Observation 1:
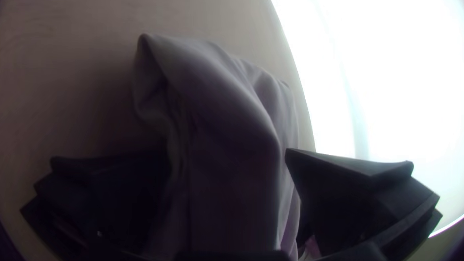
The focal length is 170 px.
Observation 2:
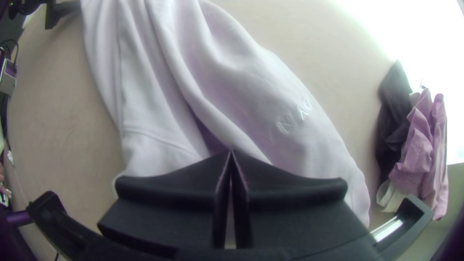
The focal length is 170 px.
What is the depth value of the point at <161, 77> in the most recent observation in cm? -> ~12.4 centimeters
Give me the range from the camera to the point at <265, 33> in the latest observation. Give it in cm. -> ~17.6 centimeters
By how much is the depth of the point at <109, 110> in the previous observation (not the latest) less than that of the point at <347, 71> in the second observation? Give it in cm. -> 11.7 centimeters
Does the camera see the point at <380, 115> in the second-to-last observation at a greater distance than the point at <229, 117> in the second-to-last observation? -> yes
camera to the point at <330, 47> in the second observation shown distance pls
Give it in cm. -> ~18.6 centimeters
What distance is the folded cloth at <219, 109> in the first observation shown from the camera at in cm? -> ~5.5 centimeters
